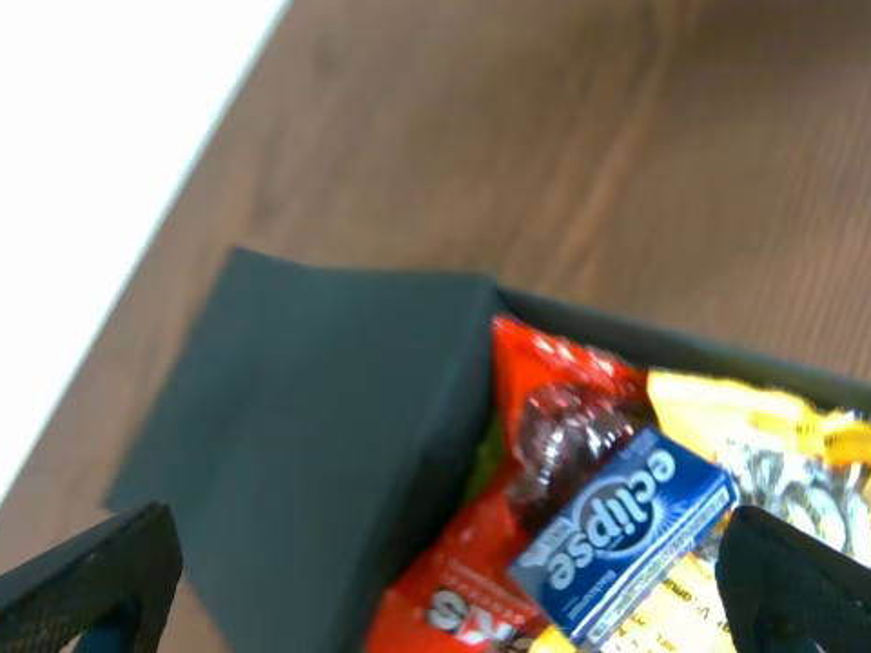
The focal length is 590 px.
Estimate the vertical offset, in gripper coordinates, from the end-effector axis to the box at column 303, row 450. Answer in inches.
down by 4.6

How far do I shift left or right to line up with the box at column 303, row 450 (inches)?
left by 2.8

